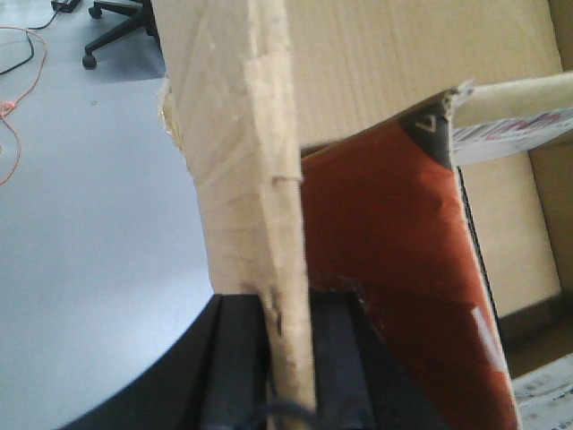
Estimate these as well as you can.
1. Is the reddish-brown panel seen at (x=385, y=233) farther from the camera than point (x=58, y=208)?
nope
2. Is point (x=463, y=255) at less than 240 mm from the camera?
yep
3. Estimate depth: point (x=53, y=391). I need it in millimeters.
approximately 1026 mm
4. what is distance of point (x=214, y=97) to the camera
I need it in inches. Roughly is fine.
approximately 5 in
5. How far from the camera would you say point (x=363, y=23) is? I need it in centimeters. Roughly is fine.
approximately 30 cm
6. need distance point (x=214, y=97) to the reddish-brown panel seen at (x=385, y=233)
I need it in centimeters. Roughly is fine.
approximately 8 cm
